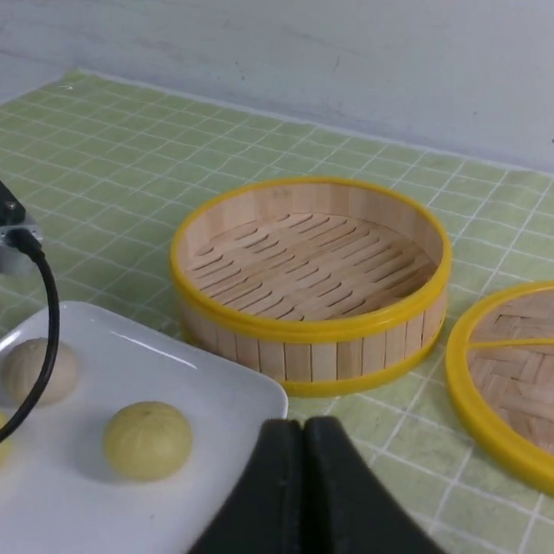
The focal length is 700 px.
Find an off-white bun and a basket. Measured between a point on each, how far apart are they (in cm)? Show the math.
Off-white bun: pixel (26, 356), depth ≈ 48.6 cm
Basket: pixel (313, 255), depth ≈ 61.3 cm
Offset across the image ≈ 22.1 cm
Depth offset = 61.3 − 48.6 = 12.7 cm
Total distance = √(offset across the image² + depth offset²) = √(22.1² + 12.7²) = 25.5 cm
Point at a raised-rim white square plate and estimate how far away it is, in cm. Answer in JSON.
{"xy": [53, 506], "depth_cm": 43.2}
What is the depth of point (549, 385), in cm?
46.6
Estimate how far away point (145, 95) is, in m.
1.010
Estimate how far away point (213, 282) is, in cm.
56.4
